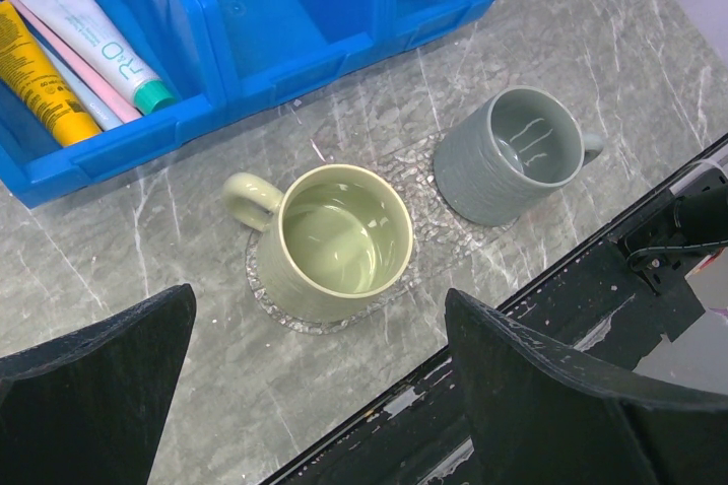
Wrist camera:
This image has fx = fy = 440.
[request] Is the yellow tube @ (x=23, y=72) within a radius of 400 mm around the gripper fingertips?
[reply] Yes.
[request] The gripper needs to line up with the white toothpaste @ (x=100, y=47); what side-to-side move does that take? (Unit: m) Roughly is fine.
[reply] Left: 0.18 m.
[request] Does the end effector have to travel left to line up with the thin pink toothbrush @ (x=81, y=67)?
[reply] Yes.
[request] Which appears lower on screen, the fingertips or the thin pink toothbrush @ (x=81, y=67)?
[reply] The fingertips.
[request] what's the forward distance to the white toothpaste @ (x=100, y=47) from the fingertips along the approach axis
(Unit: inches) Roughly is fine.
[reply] 10 in.
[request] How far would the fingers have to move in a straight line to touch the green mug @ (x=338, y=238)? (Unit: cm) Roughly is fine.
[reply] 22 cm.
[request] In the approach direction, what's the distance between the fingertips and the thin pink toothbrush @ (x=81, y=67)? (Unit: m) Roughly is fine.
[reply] 0.25 m.
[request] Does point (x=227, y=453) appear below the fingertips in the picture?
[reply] Yes.
